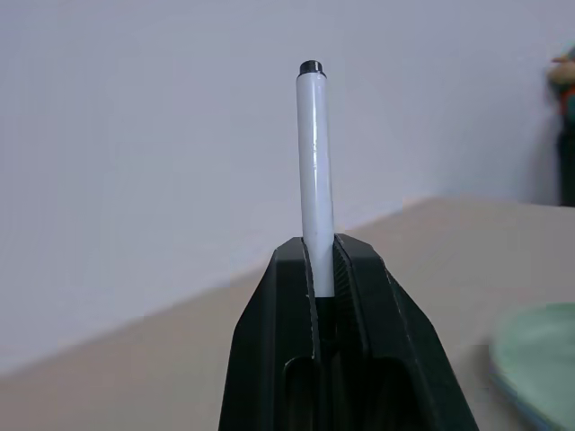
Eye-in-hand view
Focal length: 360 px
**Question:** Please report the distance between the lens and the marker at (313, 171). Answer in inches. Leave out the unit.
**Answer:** 3.7

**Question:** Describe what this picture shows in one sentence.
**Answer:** A black gripper holds a white marker-like stick with a black tip upright above a beige surface, with a pale green dish and a blurry dark object on the right and a plain pale wall behind.

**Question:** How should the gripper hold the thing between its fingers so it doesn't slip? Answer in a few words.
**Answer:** Firmly, without crushing it.

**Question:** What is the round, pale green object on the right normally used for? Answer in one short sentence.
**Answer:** It looks like a bowl or plate, which is normally used for holding food.

